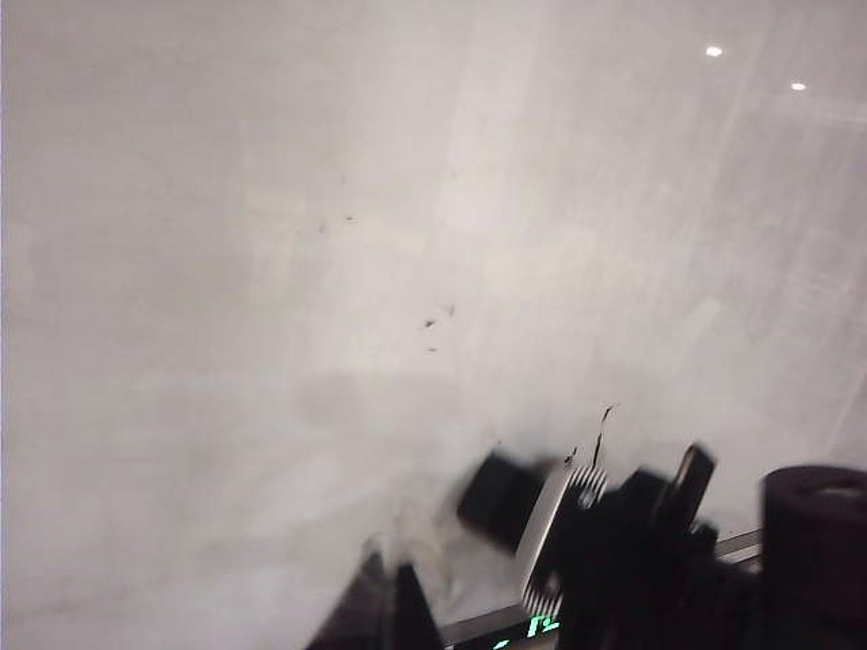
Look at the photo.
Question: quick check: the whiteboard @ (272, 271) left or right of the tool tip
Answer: Left, as far as I can tell.

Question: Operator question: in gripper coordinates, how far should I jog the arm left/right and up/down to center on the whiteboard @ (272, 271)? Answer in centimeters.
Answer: Go 6.5 centimeters left and 2.5 centimeters down.

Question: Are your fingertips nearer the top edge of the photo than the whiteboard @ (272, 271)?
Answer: No.

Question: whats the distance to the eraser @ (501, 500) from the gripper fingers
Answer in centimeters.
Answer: 28.2 centimeters.

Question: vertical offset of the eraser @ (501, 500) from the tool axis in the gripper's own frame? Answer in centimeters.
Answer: Shift 18.9 centimeters down.

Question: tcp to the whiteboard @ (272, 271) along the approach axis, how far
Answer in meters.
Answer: 0.171 meters.

